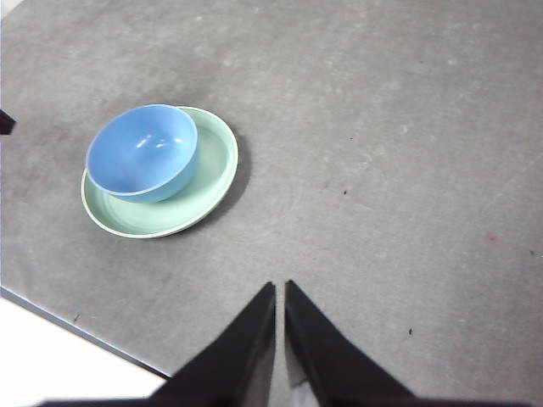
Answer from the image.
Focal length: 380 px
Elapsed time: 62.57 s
How far into the scene is the spot at pixel x=278, y=37, counting from the camera? Tell me briefly. About 24.2 inches from the camera.
How much distance lies between the bowl near x=140, y=152 and the spot at pixel x=512, y=20, point to point? Tell me briefly. Close to 22.1 inches.
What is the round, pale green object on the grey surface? It is a plate.
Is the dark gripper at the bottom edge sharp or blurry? The gripper at the bottom edge looks blurry.
I'm trying to tell which is farther from the camera, the spot at pixel x=512, y=20 or the spot at pixel x=368, y=248. Tell me briefly. It's the spot at pixel x=512, y=20.
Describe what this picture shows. A blue bowl sits on a pale green plate on a speckled grey surface, with a blurry dark gripper at the bottom edge.
Please report the distance between the lens and the bowl near x=140, y=152. Tell me briefly. The bowl near x=140, y=152 sits about 19.9 inches away.
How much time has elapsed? The elapsed time is 62.57 s.
